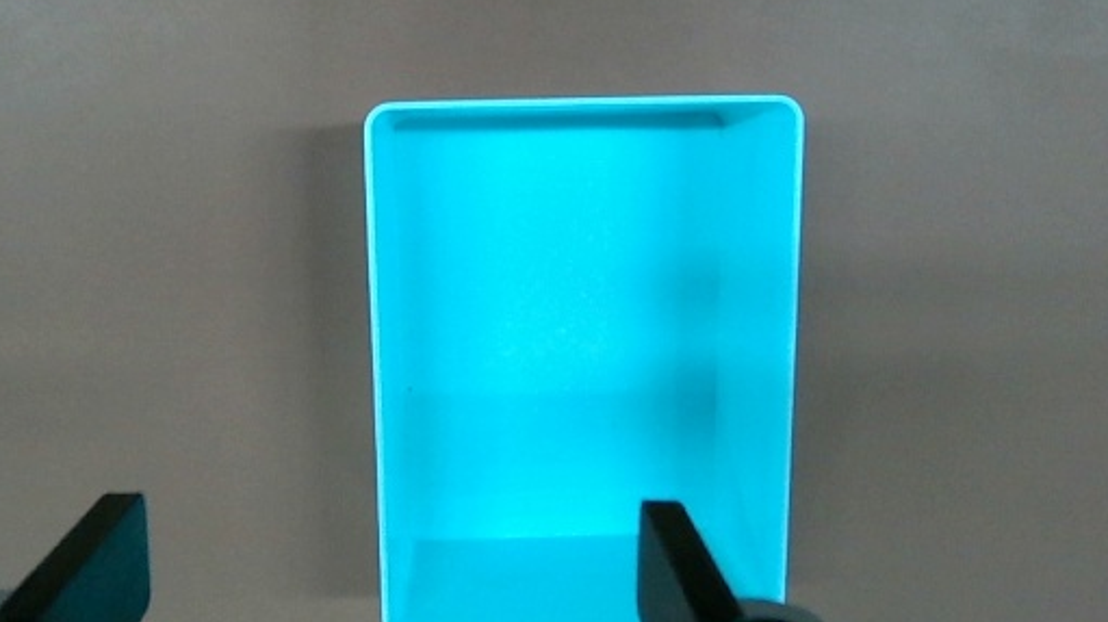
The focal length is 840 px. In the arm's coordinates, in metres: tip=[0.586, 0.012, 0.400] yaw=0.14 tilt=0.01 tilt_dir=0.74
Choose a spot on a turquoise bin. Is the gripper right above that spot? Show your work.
Turquoise bin: pixel (584, 261)
Going straight down, the gripper lands at: (427, 238)
Offset right in the picture ≈ 0.104 m
Offset up in the picture ≈ -0.018 m
Picture right, in the arm's axes = (cos(yaw), sin(yaw)) = (cos(0.14), sin(0.14)) = (0.990, 0.140)
Picture up, in the arm's axes = (-sin(yaw), cos(yaw)) = (-0.140, 0.990)
Move = offset right · picture right + offset up · picture up = 0.104 · (0.990, 0.140) + (-0.018) · (-0.140, 0.990) = (0.105, -0.003) m
Goal = tip + move = (0.586, 0.012) + (0.105, -0.003) = (0.691, 0.009) m
Length of the move = √(0.105² + (-0.003)²) = 0.105 m
Lined up (within 0.02 m)? 0.105 ≥ 0.02, so no
